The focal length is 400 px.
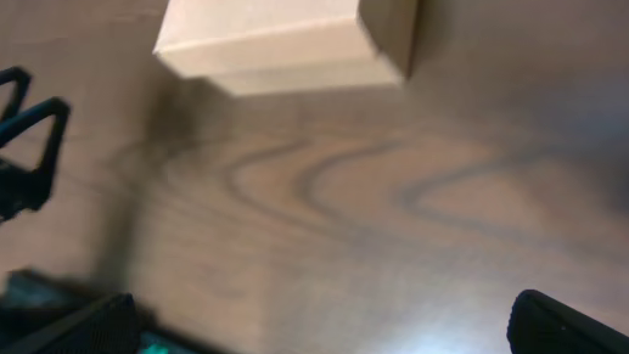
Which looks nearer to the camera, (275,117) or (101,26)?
(275,117)

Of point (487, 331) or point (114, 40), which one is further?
point (114, 40)

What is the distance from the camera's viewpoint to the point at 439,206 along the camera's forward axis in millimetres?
291

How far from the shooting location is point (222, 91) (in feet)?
1.457

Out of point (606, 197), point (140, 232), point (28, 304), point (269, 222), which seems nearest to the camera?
point (606, 197)

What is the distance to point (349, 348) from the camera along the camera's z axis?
299mm

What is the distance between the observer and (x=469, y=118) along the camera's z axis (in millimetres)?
296

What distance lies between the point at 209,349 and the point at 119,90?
1.249 feet

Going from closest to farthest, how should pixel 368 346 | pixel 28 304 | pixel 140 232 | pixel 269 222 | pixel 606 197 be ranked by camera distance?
1. pixel 606 197
2. pixel 368 346
3. pixel 269 222
4. pixel 140 232
5. pixel 28 304

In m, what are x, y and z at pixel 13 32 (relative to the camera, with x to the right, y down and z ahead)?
(-0.620, -0.299, 0.816)

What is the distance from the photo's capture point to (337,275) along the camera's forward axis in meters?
0.319

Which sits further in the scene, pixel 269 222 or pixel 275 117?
pixel 275 117

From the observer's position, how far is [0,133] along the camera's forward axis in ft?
0.909

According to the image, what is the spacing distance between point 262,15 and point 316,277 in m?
0.209

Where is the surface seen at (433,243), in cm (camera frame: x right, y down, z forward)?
(8.7, 4.9, 28.6)

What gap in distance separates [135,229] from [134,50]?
0.866ft

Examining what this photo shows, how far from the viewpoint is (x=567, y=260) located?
0.242 metres

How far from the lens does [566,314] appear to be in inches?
3.03

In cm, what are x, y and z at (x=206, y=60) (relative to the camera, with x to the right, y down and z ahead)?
(-9.1, -9.8, 33.2)

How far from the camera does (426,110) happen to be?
315 millimetres

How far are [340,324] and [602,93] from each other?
24.6 cm

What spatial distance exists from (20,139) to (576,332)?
0.826 meters
